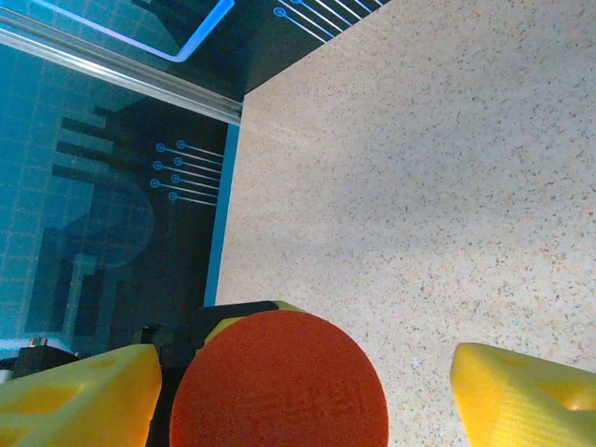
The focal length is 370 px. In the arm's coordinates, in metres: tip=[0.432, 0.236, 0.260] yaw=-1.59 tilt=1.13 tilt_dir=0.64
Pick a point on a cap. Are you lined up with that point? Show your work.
Cap: pixel (280, 386)
Where the gripper would land if lowered vertically: (304, 362)
Offset right in the picture ≈ 0.002 m
Offset up in the picture ≈ -0.005 m
Picture right, in the arm's axes = (cos(yaw), sin(yaw)) = (cos(-1.59), sin(-1.59)) = (-0.019, -1.000)
Picture up, in the arm's axes = (-sin(yaw), cos(yaw)) = (1.000, -0.019)
Move = offset right * picture right + offset up * picture up = 0.002 * (-0.019, -1.000) + (-0.005) * (1.000, -0.019) = (-0.005, -0.002) m
Target = tip + move = (0.432, 0.236) + (-0.005, -0.002) = (0.427, 0.234) m
Length of the move = sqrt((-0.005)^2 + (-0.002)^2) = 0.005 m
Lined up (within 0.02 m)? 0.005 < 0.02, so yes
